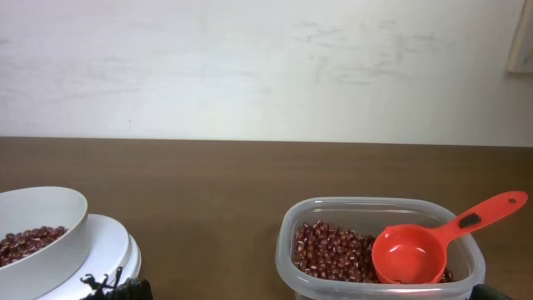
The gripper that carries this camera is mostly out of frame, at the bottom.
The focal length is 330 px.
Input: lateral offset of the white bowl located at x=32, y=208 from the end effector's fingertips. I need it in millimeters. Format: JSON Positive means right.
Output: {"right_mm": -270}
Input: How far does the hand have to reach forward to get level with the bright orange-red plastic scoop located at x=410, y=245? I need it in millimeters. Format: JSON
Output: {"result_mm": 166}
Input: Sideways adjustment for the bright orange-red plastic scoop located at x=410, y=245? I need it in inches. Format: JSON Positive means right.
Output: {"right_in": 3.4}
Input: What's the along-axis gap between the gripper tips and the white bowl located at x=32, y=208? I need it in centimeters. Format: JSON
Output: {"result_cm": 19.5}
